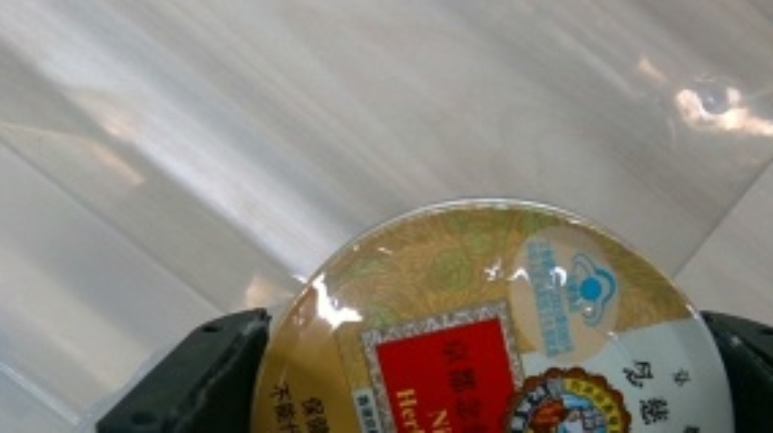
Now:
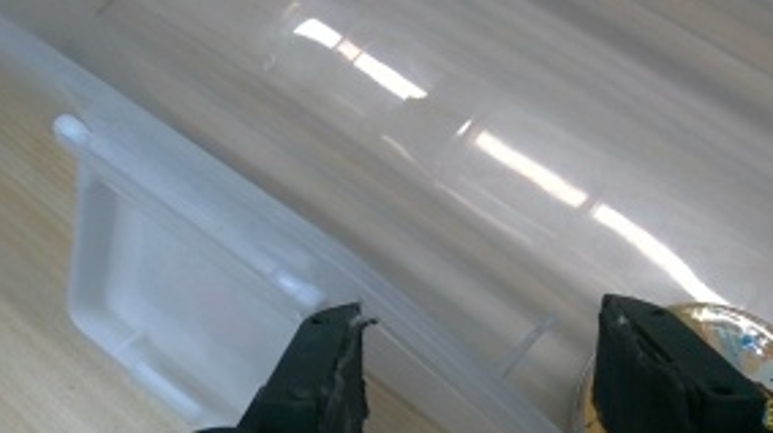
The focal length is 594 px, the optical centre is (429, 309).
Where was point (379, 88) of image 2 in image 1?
out of view
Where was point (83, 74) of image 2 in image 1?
out of view
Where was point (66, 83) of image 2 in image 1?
out of view
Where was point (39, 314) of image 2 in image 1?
out of view
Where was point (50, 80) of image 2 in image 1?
out of view
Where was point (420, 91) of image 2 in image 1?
out of view
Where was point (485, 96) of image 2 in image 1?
out of view
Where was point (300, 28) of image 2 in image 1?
out of view
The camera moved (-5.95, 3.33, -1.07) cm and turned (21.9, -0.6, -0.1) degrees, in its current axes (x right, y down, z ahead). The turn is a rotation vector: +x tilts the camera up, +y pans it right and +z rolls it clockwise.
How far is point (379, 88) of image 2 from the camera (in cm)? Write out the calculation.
Match in image 1: out of view, so can't triangulate
Estimated depth ≈ 22.3 cm
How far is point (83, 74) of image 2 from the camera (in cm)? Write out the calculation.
Match in image 1: out of view, so can't triangulate
Estimated depth ≈ 22.6 cm
